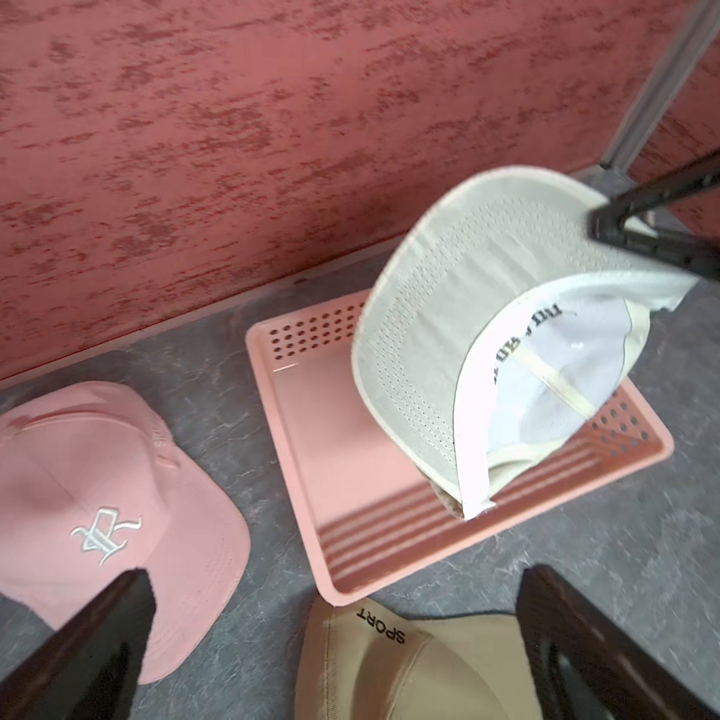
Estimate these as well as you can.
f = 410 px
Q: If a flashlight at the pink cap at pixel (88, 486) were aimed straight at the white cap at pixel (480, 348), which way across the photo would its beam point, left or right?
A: right
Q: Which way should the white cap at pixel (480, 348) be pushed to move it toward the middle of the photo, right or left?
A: left
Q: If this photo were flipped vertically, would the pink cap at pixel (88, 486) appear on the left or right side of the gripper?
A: left
